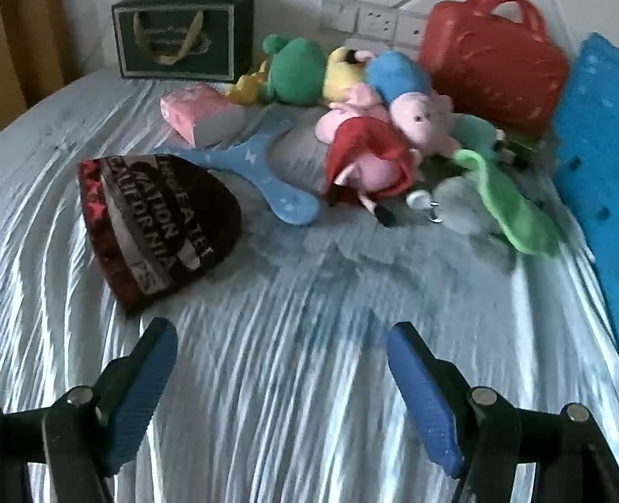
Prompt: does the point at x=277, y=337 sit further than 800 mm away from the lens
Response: no

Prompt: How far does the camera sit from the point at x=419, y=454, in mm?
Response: 267 mm

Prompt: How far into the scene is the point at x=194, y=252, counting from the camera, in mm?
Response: 346 mm

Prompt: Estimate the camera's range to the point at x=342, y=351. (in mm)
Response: 323 mm

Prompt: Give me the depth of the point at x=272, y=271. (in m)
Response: 0.369 m

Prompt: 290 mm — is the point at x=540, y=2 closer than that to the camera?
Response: no

